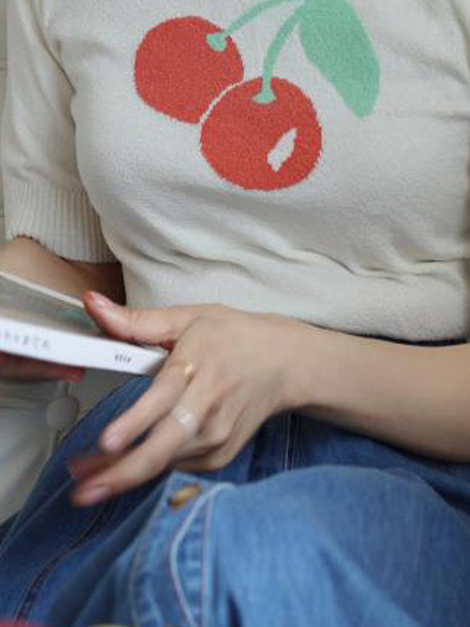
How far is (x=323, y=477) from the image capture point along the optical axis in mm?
1105

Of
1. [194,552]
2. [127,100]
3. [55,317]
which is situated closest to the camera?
[194,552]

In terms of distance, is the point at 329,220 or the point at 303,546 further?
the point at 329,220

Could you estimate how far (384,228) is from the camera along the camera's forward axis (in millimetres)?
1380

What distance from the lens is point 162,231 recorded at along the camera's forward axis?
1.41 meters

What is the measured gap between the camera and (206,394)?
120 cm

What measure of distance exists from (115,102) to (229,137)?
10cm

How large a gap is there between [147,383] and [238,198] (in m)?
0.16

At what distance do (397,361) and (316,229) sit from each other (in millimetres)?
147

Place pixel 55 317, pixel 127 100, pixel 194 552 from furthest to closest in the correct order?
pixel 127 100 → pixel 55 317 → pixel 194 552

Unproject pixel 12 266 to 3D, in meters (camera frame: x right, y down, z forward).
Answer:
(-0.18, -0.04, 1.46)

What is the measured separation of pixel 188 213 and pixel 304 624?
50 cm

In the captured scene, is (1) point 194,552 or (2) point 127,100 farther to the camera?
(2) point 127,100

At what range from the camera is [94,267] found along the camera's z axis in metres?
1.54

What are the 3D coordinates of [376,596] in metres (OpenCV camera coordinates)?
(0.08, 0.16, 1.00)

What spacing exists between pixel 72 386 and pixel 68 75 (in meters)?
0.26

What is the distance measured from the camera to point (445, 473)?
132cm

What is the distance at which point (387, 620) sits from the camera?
3.30ft

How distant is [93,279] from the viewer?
5.06ft

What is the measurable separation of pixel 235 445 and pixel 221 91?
290mm

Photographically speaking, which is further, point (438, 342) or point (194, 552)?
point (438, 342)

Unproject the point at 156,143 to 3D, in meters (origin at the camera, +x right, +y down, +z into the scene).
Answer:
(-0.06, -0.13, 1.39)

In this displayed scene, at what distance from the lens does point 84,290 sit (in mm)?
1527
